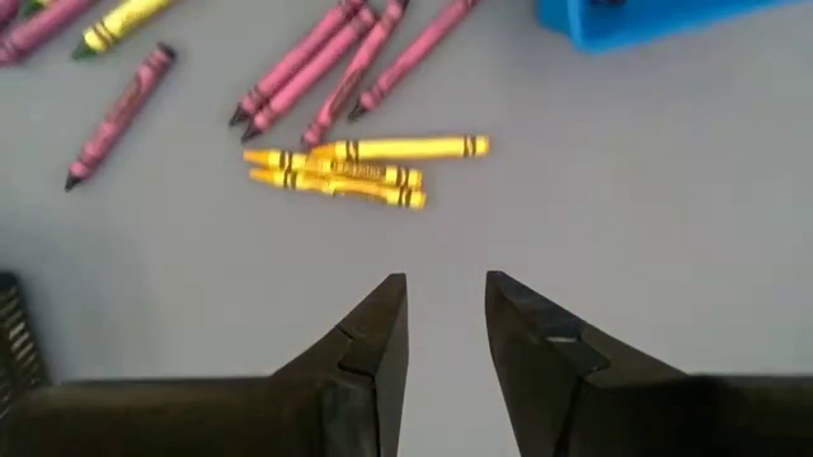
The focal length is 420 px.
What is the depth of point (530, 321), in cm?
7.8
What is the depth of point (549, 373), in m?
0.071
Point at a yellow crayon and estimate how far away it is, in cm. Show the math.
Pixel: (337, 185)
Edge pixels: (250, 172), (424, 200)
Size in pixels = sqrt((424 - 250)^2 + (200 - 172)^2) = 176 px
Real size ≈ 9.3 cm
Distance = focal length * real size / size in pixels = 420 * 9.3 / 176 = 22.2 cm
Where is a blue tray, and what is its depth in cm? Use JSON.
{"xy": [597, 37], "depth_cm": 16.1}
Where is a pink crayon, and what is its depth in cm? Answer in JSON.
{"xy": [154, 69], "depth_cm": 19.6}
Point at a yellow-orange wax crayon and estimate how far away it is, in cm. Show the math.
Pixel: (399, 177)
Edge pixels: (244, 155), (422, 179)
Size in pixels = sqrt((422 - 244)^2 + (179 - 155)^2) = 180 px
Real size ≈ 9.4 cm
Distance = focal length * real size / size in pixels = 420 * 9.4 / 180 = 21.9 cm
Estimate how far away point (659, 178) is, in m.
0.235
